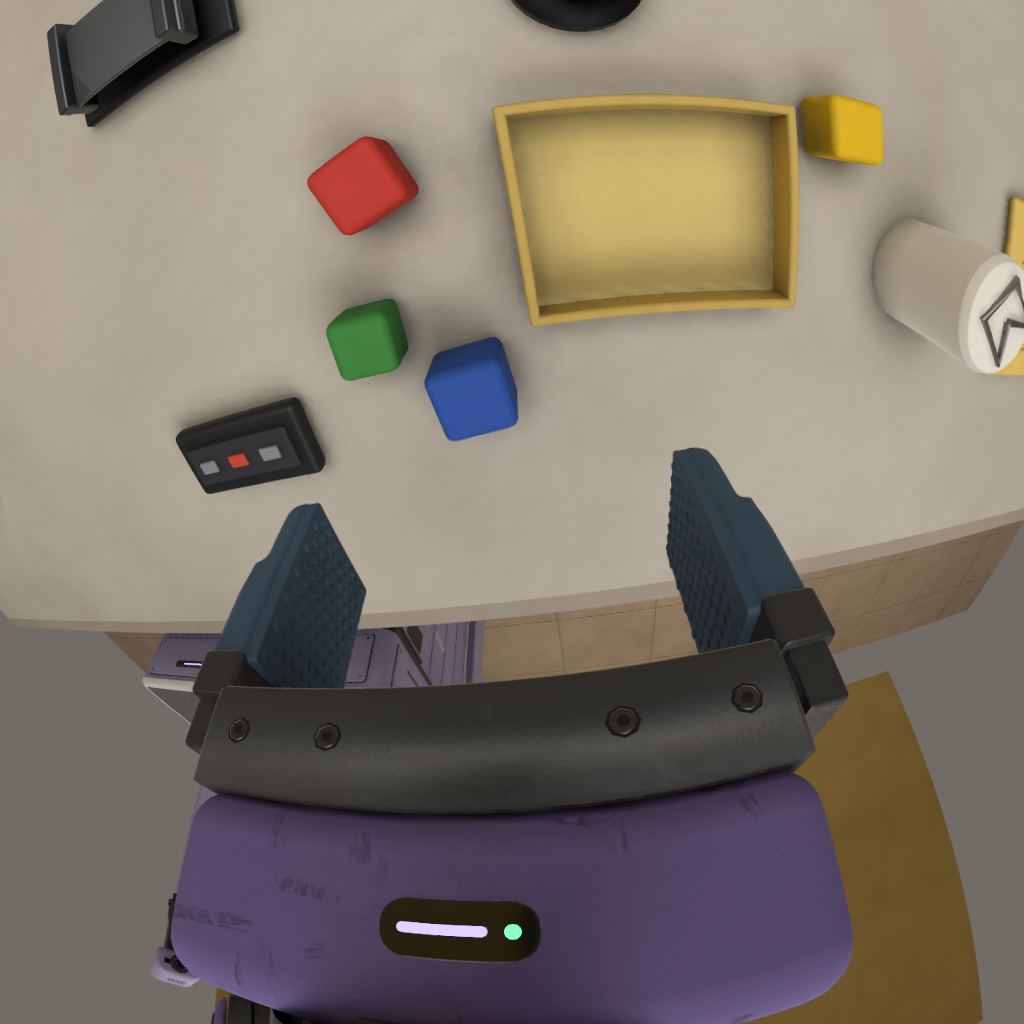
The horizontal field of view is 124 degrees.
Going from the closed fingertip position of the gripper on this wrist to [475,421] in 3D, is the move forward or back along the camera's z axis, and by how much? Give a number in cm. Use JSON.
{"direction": "forward", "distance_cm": 22.0}

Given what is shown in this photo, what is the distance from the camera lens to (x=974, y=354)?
0.727 ft

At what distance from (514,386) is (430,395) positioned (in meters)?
0.075

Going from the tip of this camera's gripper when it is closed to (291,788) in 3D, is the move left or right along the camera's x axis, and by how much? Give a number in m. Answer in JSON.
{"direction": "left", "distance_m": 0.029}

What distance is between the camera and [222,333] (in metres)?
0.350

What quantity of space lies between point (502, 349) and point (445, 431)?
0.078 m

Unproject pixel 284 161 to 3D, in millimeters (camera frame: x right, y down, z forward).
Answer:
(-173, -267, 261)

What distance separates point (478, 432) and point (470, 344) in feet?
0.239

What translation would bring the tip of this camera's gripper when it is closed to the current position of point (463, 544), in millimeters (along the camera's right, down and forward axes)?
(-50, 31, 388)

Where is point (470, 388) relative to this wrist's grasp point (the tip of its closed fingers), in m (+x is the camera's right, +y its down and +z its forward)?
(-0.027, -0.094, 0.202)

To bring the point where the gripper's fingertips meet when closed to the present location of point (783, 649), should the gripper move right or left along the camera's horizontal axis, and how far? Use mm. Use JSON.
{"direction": "right", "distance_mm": 48}

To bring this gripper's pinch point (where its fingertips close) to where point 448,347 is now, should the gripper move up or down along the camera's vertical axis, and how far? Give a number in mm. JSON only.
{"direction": "up", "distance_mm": 141}

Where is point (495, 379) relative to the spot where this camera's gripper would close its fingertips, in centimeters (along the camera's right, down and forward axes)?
(-0.9, -10.0, 19.8)

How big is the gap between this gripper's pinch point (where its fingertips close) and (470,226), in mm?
281

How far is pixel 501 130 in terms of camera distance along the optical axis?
22.7 centimetres

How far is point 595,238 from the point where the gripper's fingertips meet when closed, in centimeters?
28.1

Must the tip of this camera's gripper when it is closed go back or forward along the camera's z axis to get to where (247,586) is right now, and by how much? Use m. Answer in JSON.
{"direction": "back", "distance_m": 0.031}

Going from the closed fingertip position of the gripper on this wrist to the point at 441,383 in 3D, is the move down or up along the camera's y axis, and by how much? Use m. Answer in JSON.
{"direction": "up", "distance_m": 0.098}

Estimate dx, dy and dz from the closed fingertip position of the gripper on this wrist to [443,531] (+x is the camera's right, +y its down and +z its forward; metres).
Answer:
(-0.071, 0.016, 0.375)

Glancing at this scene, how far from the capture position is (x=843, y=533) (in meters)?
0.515
